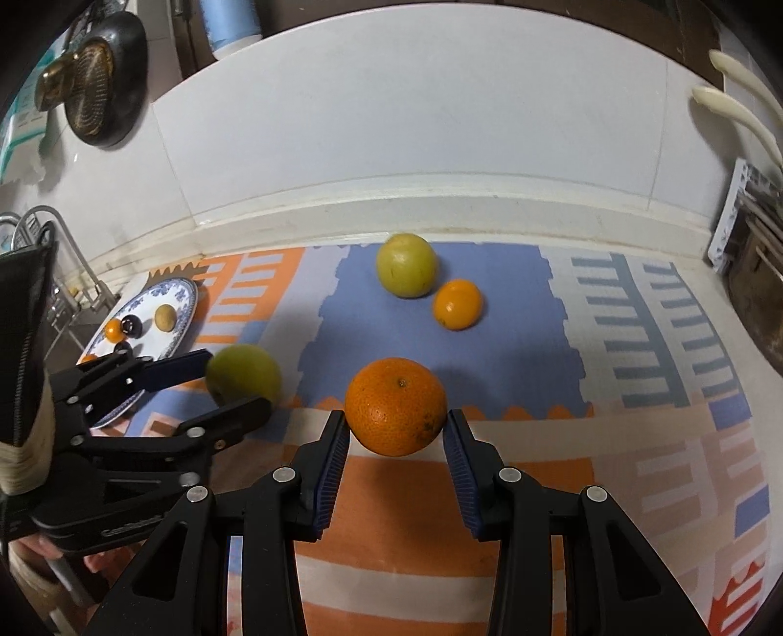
The wider of the yellow-green fruit at (406, 261) and the small orange at (458, 303) in real life is the yellow-green fruit.
The yellow-green fruit at (406, 261), when compared with the blue-and-white plate at (177, 292) in the photo, sits on the right.
the depth move for the small orange at (458, 303) to reach the blue-and-white plate at (177, 292), relative to the camera, is farther
Left/right direction to push the small orange at (458, 303) to the blue-and-white plate at (177, 292): left.
